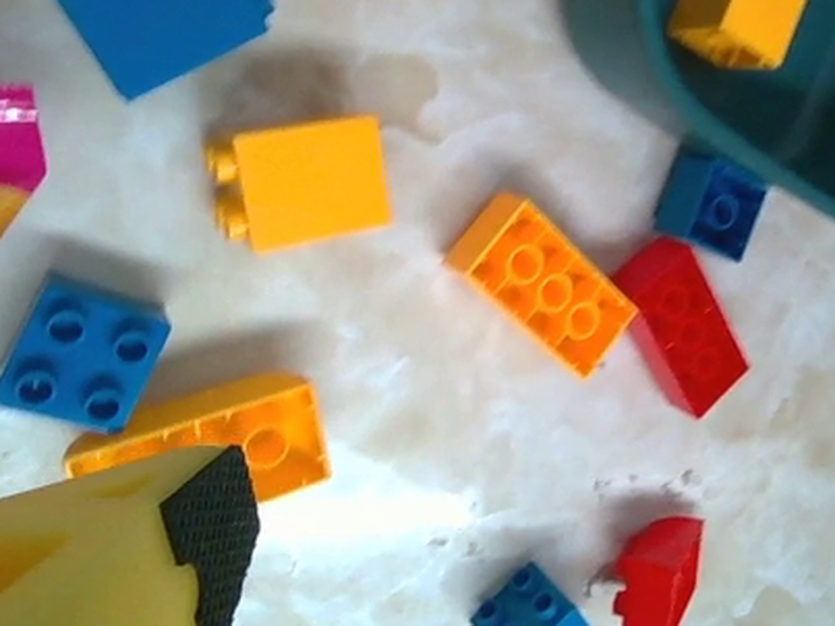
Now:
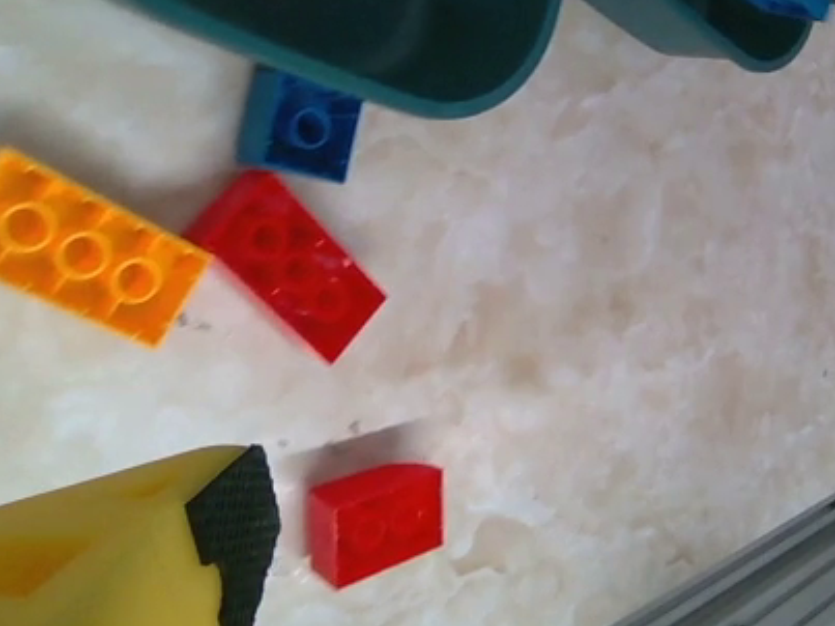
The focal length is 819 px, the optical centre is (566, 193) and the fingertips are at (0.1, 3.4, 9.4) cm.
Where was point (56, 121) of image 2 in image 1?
[538, 177]
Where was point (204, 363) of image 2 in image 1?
[594, 395]
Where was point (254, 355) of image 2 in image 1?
[629, 395]
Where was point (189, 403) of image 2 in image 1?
[577, 426]
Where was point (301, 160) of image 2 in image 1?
[713, 238]
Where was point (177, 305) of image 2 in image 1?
[605, 347]
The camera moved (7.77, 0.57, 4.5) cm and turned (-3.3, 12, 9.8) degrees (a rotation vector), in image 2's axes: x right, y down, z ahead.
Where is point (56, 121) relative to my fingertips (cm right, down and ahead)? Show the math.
In image 1: (538, 177)
Lens distortion: small
With the camera's turn undone = (538, 177) rotated by (3.3, -12, -9.8) degrees = (356, 149)
Parallax in x = 356 − 56 = 300 px
Pixels from centre = 356 − 566 = -210 px
Depth = (focal length × move right − pixels from centre × move ahead) ÷ parallax = (819 × 7.77 − (-210) × 4.5) ÷ 300 = (6363.63 − (-945)) ÷ 300 = 7308.63 ÷ 300 = 24.4 cm
Right of the camera ≈ -15.4 cm
Down from the camera ≈ -2.2 cm
Offset = (right, down, depth) − fingertips = (-15.4, -2.2, 24.4) − (0.1, 3.4, 9.4) = (-15.5, -5.6, 15.0) cm
Is that point where the fingertips would close? no
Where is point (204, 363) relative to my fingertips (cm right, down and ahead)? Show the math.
In image 1: (594, 395)
Lens distortion: small
With the camera's turn undone = (594, 395) rotated by (3.3, -12, -9.8) degrees = (453, 355)
Parallax in x = 453 − 204 = 249 px
Pixels from centre = 453 − 566 = -113 px
Depth = (focal length × move right − pixels from centre × move ahead) ÷ parallax = (819 × 7.77 − (-113) × 4.5) ÷ 249 = (6363.63 − (-508.5)) ÷ 249 = 6872.13 ÷ 249 = 27.6 cm
Right of the camera = (x − centre x) × depth ÷ focal length = (204 − 566) × 27.6 ÷ 819 = -12.2 cm
Down from the camera = (y − centre y) × depth ÷ focal length = (363 − 193) × 27.6 ÷ 819 = 5.7 cm
Offset = (right, down, depth) − fingertips = (-12.2, 5.7, 27.6) − (0.1, 3.4, 9.4) = (-12.3, 2.3, 18.2) cm
Is that point where the fingertips would close? no
